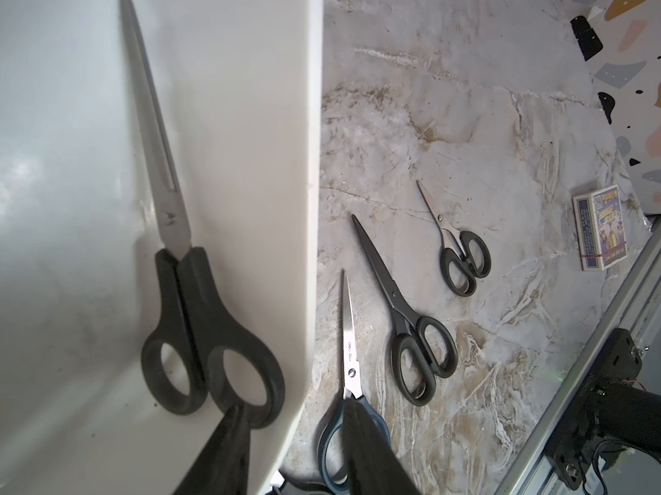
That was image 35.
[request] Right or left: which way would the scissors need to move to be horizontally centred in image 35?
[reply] right
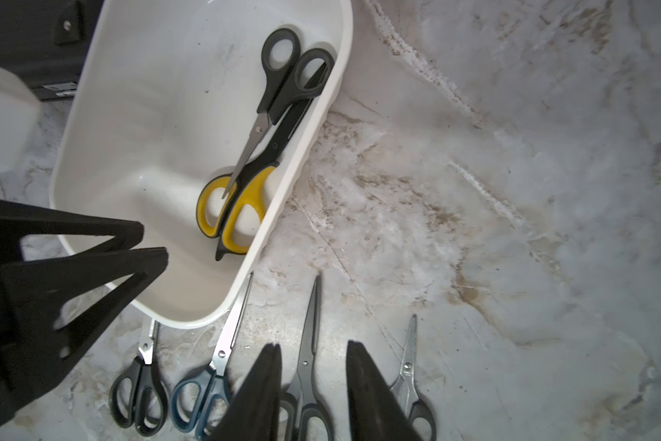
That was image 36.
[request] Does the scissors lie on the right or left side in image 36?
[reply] left
